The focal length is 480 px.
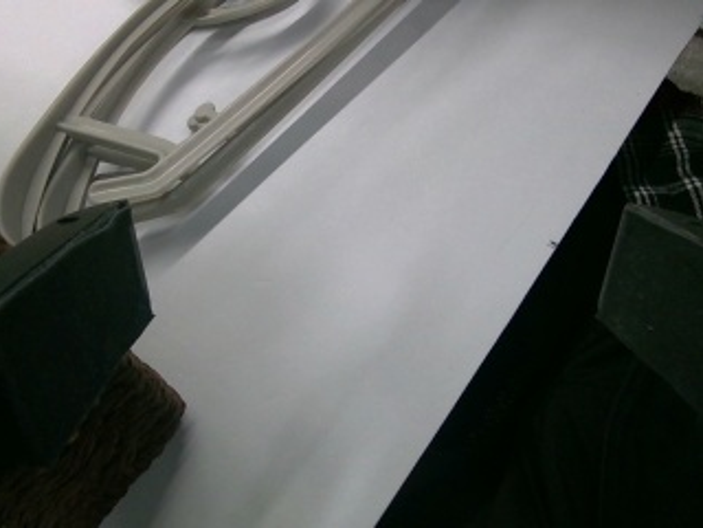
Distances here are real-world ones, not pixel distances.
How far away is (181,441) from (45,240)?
0.373ft

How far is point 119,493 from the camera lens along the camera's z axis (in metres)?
0.15

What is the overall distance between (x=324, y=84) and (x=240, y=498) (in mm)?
203

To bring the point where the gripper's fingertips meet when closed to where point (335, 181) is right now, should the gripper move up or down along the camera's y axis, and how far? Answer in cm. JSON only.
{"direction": "up", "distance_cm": 3.4}

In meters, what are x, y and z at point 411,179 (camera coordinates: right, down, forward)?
(0.028, -0.039, 0.222)

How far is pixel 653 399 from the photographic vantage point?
0.23 m

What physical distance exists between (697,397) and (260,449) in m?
0.13

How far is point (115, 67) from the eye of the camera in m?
0.26

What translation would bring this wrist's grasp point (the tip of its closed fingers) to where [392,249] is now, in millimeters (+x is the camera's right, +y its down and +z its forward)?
(13, -1, 94)

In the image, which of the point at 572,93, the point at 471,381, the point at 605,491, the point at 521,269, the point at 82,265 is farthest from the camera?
the point at 572,93

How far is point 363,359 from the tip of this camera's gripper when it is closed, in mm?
80

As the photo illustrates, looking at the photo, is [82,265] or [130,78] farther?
[130,78]

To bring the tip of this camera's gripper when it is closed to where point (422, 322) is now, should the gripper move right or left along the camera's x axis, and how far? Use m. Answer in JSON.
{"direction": "right", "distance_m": 0.024}

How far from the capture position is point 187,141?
23.3cm

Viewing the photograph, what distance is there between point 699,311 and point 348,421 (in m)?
0.12

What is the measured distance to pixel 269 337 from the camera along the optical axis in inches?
7.18

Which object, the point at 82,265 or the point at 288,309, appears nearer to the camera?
the point at 82,265

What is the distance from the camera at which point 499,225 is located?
0.21 m

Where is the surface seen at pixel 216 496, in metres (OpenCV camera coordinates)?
(-0.044, 0.075, 0.153)

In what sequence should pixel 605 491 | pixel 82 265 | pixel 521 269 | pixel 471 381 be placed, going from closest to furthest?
pixel 82 265 < pixel 471 381 < pixel 521 269 < pixel 605 491

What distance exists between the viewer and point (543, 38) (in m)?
0.28

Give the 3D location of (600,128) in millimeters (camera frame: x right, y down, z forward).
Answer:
(124, -67, 238)

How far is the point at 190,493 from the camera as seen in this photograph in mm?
154

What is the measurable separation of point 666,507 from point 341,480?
148 millimetres

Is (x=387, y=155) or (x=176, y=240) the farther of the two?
(x=387, y=155)

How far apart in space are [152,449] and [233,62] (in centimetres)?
20.8

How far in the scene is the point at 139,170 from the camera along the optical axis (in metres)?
0.23
